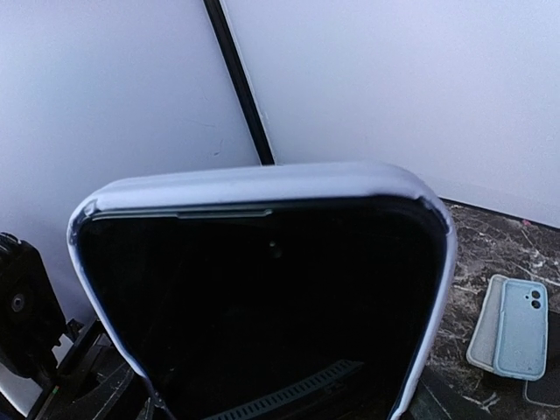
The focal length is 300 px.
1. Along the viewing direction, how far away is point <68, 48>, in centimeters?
about 46.2cm
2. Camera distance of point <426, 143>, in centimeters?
about 55.2cm
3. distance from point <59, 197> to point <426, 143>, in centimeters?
about 78.0cm
